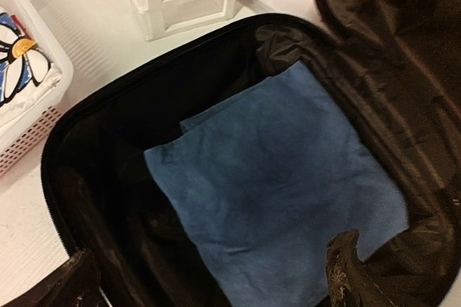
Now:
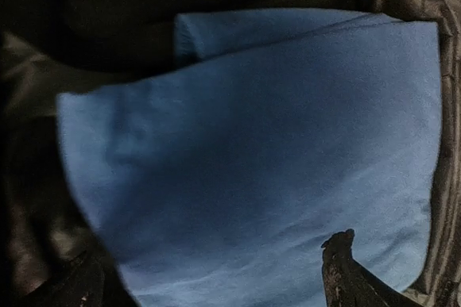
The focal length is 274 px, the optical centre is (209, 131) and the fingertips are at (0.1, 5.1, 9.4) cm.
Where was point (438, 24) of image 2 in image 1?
[301, 60]
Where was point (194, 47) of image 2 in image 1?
[186, 129]
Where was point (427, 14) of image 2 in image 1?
[294, 60]
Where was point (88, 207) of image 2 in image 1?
[168, 192]
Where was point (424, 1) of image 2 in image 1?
[288, 55]
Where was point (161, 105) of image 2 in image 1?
[176, 146]
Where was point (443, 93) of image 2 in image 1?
[327, 88]
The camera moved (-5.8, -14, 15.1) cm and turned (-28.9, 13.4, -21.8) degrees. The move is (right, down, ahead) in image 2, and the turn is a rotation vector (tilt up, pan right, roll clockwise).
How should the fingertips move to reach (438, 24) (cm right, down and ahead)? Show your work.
Same point in image 1: (301, 60)
Lens distortion: too large to triangulate
Estimated depth ≈ 14.2 cm
Right of the camera ≈ 16.9 cm
Down from the camera ≈ -7.9 cm
From the fingertips = (right, down, depth) − fingertips = (16.9, -7.9, 14.2) − (0.1, 5.1, 9.4) = (16.8, -13.0, 4.8) cm
Between the fingers? no
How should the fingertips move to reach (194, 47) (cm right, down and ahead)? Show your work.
Same point in image 1: (186, 129)
Lens distortion: small
With the camera's turn undone = (186, 129) rotated by (28.9, -13.4, 21.8) degrees = (143, -49)
Disparity in y = -49 − 47 = -96 px
Pixels from centre = -49 − 131 = -180 px
Depth = (focal length × move down − pixels from centre × move ahead) ÷ disparity = (274 × (-14) − (-180) × 15.1) ÷ (-96) = (-3836 − (-2718)) ÷ (-96) = -1118 ÷ (-96) = 11.6 cm
Right of the camera = (x − centre x) × depth ÷ focal length = (194 − 209) × 11.6 ÷ 274 = -0.6 cm
Down from the camera = (y − centre y) × depth ÷ focal length = (47 − 131) × 11.6 ÷ 274 = -3.6 cm
From the fingertips = (right, down, depth) − fingertips = (-0.6, -3.6, 11.6) − (0.1, 5.1, 9.4) = (-0.7, -8.7, 2.2) cm
Between the fingers? no
